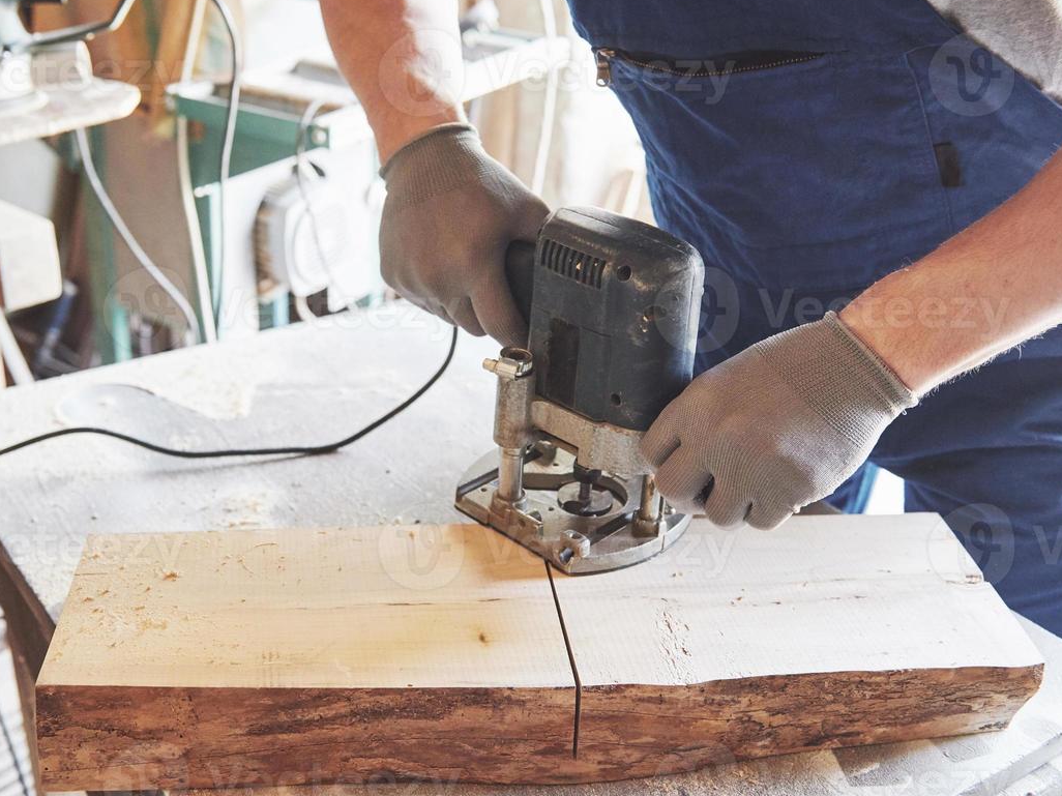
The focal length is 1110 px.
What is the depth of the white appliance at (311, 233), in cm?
245.1
